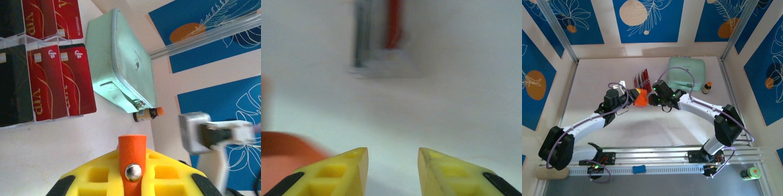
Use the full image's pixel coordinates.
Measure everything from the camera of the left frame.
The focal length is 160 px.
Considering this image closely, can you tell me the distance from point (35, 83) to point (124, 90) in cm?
22.2

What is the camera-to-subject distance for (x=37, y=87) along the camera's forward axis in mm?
181

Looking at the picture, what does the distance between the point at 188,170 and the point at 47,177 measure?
243mm

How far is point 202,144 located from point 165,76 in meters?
0.681

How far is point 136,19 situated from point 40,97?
53.9cm

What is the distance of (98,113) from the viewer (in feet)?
1.274

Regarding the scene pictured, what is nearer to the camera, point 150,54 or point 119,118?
point 119,118

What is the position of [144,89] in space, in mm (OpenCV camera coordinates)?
(42, -24, 474)

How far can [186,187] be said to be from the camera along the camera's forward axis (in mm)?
55

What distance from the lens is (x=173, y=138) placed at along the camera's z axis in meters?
0.738

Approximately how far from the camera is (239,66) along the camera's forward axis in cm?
68.5

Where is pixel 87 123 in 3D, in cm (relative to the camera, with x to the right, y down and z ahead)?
(-9.3, 5.5, 34.2)

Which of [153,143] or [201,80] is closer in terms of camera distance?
[153,143]

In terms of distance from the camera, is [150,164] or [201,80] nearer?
[150,164]

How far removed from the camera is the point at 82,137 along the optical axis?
1.052ft

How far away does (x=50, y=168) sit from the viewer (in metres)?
0.244

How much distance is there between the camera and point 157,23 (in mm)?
652
